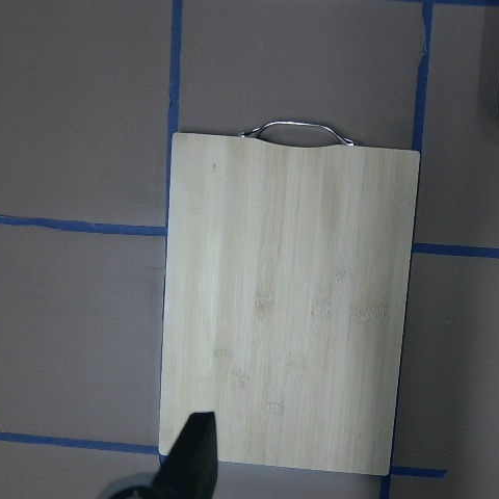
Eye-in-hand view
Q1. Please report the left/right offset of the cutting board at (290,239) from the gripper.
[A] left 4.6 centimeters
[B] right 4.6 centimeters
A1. [A]

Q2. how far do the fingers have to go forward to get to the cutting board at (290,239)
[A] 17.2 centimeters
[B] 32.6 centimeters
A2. [B]

